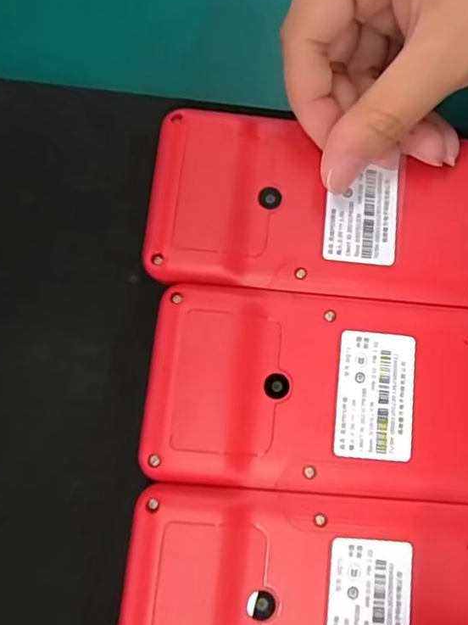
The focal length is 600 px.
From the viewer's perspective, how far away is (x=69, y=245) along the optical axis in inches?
8.69

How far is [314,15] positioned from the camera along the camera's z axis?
0.558 feet

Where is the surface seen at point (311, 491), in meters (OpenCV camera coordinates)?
(0.025, 0.055, 0.186)

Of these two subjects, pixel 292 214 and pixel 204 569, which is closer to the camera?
pixel 204 569

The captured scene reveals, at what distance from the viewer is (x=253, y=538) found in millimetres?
183

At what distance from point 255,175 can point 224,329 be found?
54mm

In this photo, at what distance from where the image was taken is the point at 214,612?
0.178 meters

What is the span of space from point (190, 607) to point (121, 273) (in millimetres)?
109

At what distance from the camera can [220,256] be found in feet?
0.649

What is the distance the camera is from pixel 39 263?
220 millimetres

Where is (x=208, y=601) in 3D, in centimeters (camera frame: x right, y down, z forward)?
(-0.6, 8.2, 17.9)

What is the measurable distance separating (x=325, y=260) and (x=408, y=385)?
0.049 metres

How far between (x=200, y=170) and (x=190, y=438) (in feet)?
0.287

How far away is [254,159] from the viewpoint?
0.669 ft

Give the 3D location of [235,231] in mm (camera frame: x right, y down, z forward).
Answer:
(1, -28, 199)

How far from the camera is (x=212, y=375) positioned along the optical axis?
0.190 m

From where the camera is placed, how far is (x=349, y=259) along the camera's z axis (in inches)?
7.77

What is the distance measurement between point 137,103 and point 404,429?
0.507 feet

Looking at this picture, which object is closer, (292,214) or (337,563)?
(337,563)
